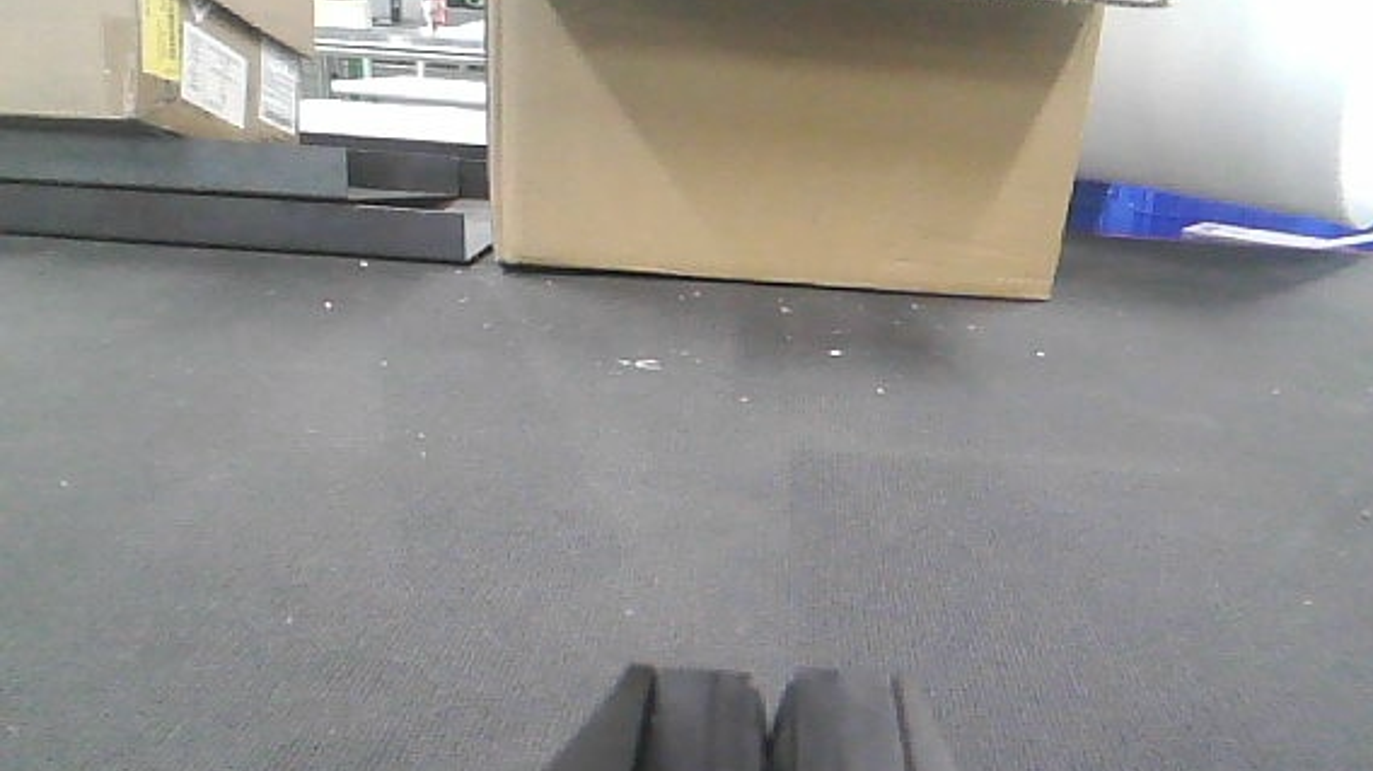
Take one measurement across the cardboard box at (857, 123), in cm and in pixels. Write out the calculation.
True size ≈ 43.3 cm
Edge pixels: (494, 100), (1078, 137)
Apparent size = √((1078 - 494)² + (137 - 100)²) = 585 px
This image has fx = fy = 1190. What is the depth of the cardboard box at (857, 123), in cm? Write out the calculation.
Distance from the camera = focal length · true size / apparent size = 1190 · 43.3 / 585 = 88.1 cm
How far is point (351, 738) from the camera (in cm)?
34.9
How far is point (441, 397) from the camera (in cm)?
63.6
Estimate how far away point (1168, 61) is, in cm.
103.4
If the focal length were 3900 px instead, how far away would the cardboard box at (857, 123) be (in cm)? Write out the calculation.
Distance from the camera = focal length · true size / apparent size = 3900 · 43.3 / 585 = 288.7 cm
